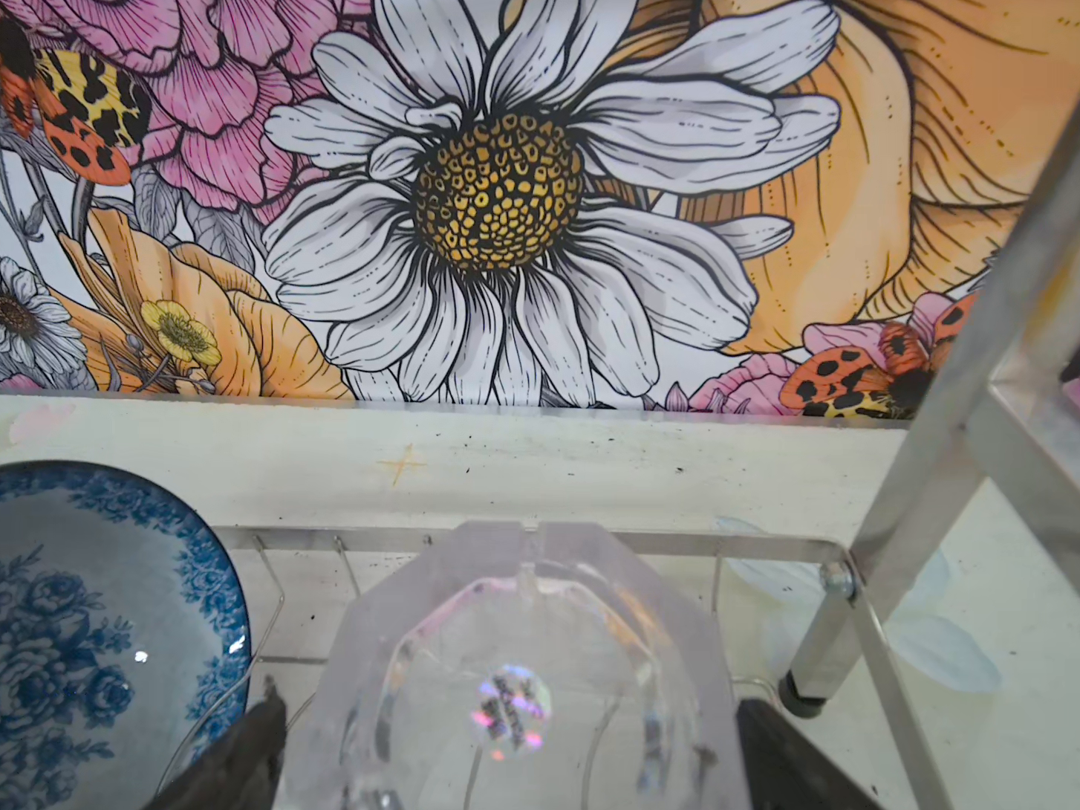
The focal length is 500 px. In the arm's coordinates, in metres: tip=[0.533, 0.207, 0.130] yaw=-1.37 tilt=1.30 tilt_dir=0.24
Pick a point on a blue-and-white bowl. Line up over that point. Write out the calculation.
Blue-and-white bowl: pixel (29, 626)
Where the gripper would land: below the picture
Offset right in the picture ≈ -0.156 m
Offset up in the picture ≈ 0.045 m
Picture right, in the arm's axes = (cos(yaw), sin(yaw)) = (cos(-1.37), sin(-1.37)) = (0.199, -0.980)
Picture up, in the arm's axes = (-sin(yaw), cos(yaw)) = (0.980, 0.199)
Move = offset right * picture right + offset up * picture up = -0.156 * (0.199, -0.980) + 0.045 * (0.980, 0.199) = (0.013, 0.162) m
Target = tip + move = (0.533, 0.207) + (0.013, 0.162) = (0.546, 0.369) m
Distance to move = sqrt(0.013^2 + 0.162^2) = 0.163 m
Lined up before the move (within 0.02 m)? 0.163 >= 0.02, so no
